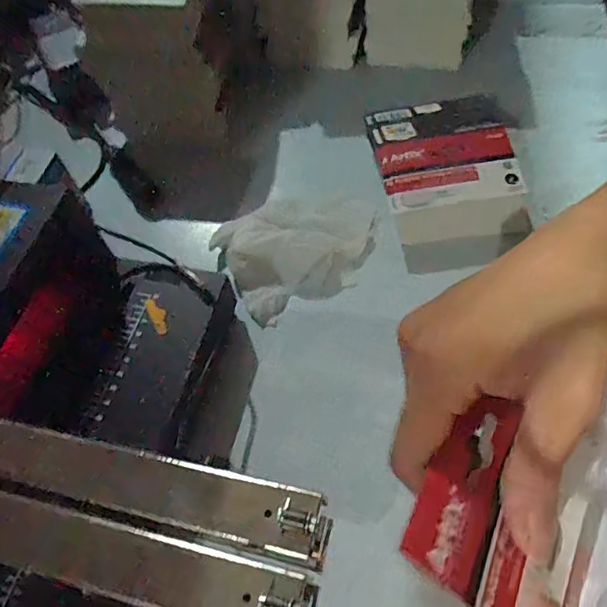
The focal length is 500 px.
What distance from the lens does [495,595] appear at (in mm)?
162

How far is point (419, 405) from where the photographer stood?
0.17 metres

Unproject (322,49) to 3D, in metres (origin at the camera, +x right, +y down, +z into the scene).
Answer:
(0.021, -0.273, 0.536)

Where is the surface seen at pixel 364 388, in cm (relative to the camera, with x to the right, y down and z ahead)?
(4.3, 6.0, 35.2)

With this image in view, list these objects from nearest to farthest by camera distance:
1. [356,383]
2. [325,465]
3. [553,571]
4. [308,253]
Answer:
[553,571] → [325,465] → [356,383] → [308,253]

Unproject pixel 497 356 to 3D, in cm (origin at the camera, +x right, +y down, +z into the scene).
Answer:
(6.5, 1.8, 16.7)

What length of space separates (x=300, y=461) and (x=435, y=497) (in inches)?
6.45

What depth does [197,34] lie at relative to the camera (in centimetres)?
44.5

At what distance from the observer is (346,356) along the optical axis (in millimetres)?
368

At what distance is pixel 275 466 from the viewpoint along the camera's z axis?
321mm

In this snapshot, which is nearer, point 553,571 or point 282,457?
point 553,571

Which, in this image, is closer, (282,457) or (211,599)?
(211,599)

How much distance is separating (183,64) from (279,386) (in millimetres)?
307

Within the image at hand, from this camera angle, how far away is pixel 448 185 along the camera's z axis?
15.42 inches

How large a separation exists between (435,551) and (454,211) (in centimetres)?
28.7

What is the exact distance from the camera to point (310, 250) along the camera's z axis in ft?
1.33

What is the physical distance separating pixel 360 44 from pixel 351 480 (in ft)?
1.49

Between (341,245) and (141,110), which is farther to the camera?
(141,110)

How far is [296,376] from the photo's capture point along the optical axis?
35.9 cm

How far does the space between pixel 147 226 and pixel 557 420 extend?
0.37 m

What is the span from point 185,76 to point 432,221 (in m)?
0.26

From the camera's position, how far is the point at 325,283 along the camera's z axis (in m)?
0.40

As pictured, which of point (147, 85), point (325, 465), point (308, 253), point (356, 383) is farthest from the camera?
point (147, 85)
